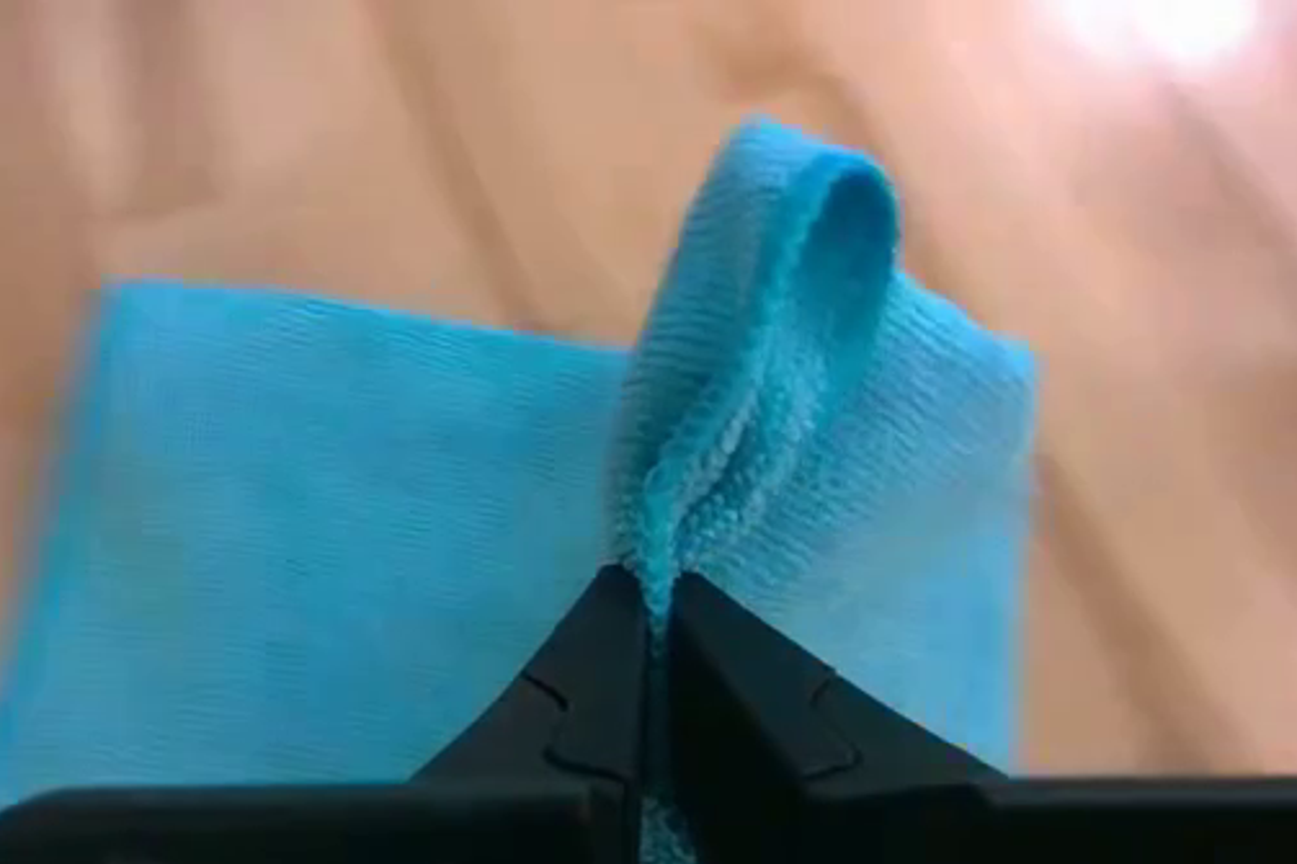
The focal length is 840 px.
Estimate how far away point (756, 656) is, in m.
0.080
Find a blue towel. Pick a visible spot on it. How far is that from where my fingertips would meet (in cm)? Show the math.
Where the fingertips would meet: at (674, 609), depth ≈ 10.9 cm
Blue towel: at (357, 478), depth ≈ 20.6 cm
Ahead = object depth - fingertip depth = 20.6 - 10.9 = 9.7 cm
Right of the fingertips ≈ -6.8 cm
Down from the fingertips ≈ -1.5 cm
Distance = sqrt(ahead^2 + right^2 + down^2) = sqrt(9.7^2 + (-6.8)^2 + (-1.5)^2) = 11.9 cm
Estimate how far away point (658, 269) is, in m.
0.226
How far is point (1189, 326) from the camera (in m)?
0.229
